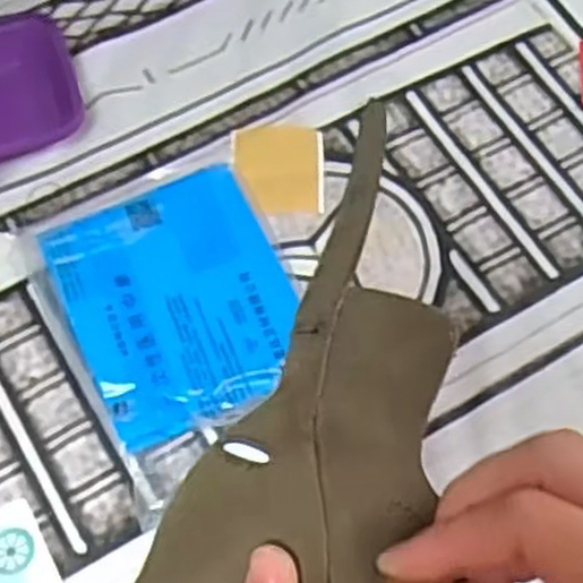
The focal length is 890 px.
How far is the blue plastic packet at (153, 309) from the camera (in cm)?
88.1
